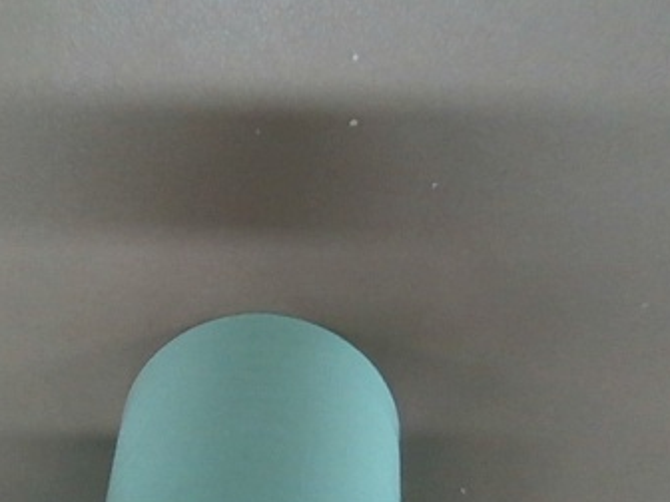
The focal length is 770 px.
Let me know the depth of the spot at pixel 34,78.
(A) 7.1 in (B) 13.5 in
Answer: (A)
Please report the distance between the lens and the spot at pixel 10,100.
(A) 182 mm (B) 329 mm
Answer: (A)
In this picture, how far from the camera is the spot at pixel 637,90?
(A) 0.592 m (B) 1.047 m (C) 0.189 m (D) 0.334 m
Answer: (C)
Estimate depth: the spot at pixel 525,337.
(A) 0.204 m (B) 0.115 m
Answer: (A)
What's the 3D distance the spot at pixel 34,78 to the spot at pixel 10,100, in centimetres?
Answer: 0.8 cm.
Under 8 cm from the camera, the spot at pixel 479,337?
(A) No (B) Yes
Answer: (A)
